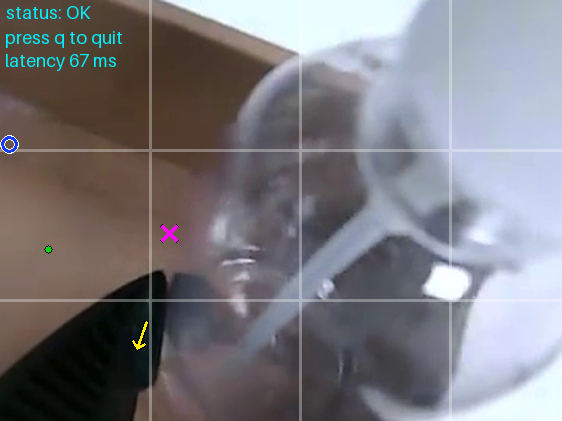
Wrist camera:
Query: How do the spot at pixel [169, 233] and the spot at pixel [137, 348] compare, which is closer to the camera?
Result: spot at pixel [137, 348]
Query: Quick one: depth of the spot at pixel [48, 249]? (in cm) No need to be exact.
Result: 16
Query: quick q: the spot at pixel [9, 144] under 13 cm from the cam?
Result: no
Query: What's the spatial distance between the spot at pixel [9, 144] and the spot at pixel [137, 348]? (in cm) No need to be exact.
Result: 8
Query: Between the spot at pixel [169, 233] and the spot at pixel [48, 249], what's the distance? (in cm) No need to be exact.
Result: 3
